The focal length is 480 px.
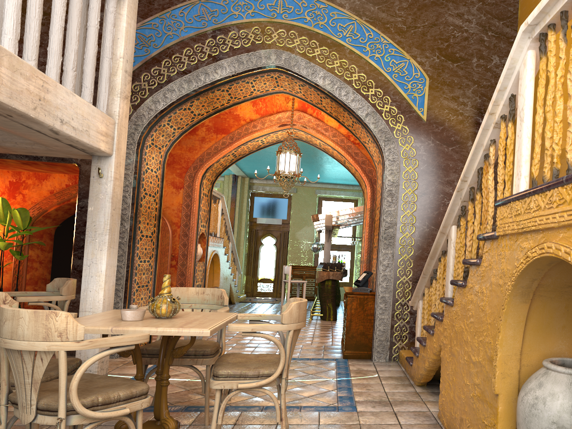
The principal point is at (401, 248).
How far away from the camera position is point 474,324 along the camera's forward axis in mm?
3727

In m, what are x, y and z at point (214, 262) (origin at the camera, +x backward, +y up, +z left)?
(-12.31, -0.35, 4.82)

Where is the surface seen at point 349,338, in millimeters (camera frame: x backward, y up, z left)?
(-7362, -1387, 770)

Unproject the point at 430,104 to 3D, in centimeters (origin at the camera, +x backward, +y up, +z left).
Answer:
(-755, 229, -44)

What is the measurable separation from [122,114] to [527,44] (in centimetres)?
416

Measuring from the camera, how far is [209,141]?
1011 cm

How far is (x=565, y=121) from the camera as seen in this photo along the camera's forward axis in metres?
6.47

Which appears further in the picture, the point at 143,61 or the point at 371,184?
the point at 371,184

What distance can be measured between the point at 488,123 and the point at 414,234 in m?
3.82

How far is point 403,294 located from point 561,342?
4344 millimetres

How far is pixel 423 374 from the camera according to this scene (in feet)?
18.4

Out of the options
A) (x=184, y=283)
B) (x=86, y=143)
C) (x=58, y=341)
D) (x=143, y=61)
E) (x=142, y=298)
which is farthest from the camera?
(x=184, y=283)

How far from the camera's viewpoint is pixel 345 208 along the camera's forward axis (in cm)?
1837

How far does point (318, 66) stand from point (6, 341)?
18.8 ft

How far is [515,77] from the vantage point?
10.9 feet

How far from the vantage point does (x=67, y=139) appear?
4.19 meters

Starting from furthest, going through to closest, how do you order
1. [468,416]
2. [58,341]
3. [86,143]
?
[86,143] → [468,416] → [58,341]

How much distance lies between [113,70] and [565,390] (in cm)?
521

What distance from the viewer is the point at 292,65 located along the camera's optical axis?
23.5 ft

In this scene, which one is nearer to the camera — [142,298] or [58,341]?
[58,341]

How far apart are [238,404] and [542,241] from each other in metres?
3.65

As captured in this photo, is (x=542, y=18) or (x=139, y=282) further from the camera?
(x=139, y=282)

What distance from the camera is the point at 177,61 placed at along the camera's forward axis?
7.00 metres
